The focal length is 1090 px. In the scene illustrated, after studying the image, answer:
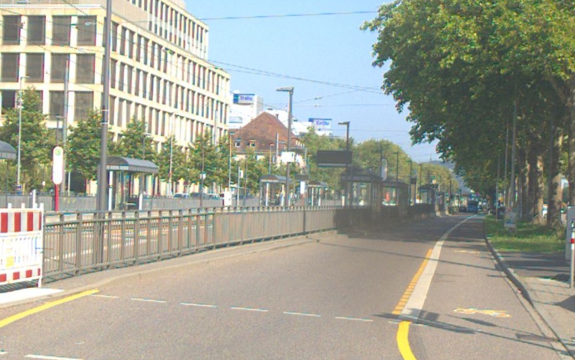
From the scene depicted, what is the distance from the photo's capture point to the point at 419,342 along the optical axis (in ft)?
42.4

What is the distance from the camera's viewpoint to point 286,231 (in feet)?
110

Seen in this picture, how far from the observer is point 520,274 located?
88.7ft

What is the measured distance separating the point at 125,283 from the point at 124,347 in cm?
613

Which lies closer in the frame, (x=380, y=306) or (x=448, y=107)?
(x=380, y=306)

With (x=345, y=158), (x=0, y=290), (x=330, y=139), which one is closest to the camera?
(x=0, y=290)

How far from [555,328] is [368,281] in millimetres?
7511

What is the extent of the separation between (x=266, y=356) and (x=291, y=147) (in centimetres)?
2445

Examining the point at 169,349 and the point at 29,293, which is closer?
the point at 169,349

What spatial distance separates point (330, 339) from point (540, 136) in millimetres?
62627

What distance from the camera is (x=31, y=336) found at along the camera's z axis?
37.7ft

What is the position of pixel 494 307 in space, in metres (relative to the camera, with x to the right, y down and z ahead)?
(3.50, 2.06, 18.53)

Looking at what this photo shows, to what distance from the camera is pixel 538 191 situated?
72.5 m

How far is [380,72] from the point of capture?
5112 centimetres

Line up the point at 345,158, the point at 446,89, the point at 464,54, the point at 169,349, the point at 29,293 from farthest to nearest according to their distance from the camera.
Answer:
the point at 345,158 → the point at 446,89 → the point at 464,54 → the point at 29,293 → the point at 169,349

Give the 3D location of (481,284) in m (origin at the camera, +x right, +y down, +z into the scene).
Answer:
(4.24, 2.18, 23.93)

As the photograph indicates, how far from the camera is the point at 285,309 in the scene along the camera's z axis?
52.2 feet

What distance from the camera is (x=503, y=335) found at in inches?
566

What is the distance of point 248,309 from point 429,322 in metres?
2.58

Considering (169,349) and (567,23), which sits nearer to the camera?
(169,349)

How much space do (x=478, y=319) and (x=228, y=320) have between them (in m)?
4.38

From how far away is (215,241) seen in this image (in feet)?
81.4

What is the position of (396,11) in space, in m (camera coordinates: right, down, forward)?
(4.58, -6.80, 46.20)
